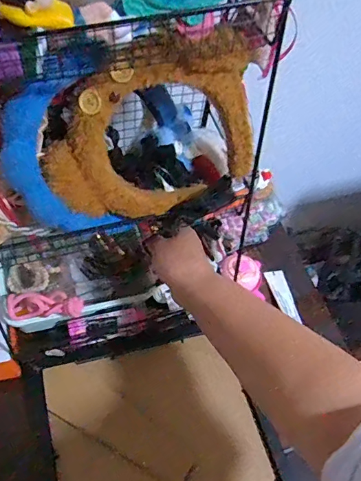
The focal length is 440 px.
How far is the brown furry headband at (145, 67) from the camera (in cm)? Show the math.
Edges: (41, 161), (253, 159)
Physical size ≈ 18.5 cm
Size in the image = √((253 − 41)² + (161 − 159)²) = 212 px
Distance from the camera = focal length × physical size ÷ size in the image = 440 × 18.5 ÷ 212 = 38.4 cm
